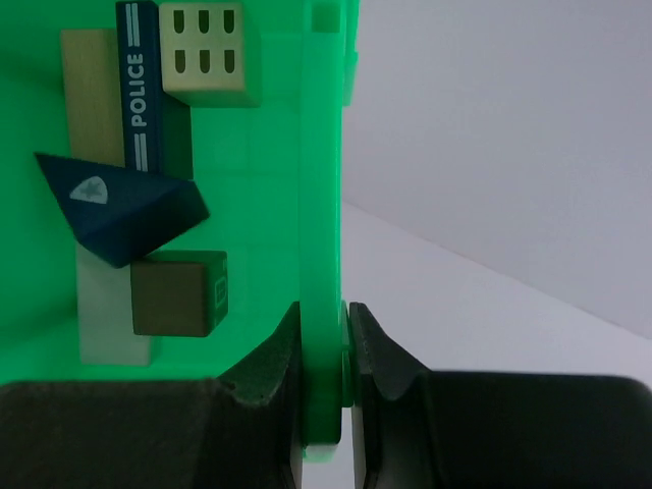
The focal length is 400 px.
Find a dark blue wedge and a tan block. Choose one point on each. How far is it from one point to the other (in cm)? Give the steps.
Dark blue wedge: pixel (117, 209), depth: about 17.9 cm
Tan block: pixel (93, 86), depth: about 18.4 cm
Offset across the image: about 6.0 cm
Depth offset = 18.4 - 17.9 = 0.5 cm
Straight-line distance = sqrt(offset across the image^2 + depth offset^2) = sqrt(6.0^2 + 0.5^2) = 6.0 cm
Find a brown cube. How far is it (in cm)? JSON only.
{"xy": [175, 295], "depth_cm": 19.2}
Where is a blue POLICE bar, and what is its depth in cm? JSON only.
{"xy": [138, 83], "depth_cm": 18.2}
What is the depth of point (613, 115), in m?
0.372
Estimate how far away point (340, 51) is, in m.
0.104
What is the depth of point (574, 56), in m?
0.363
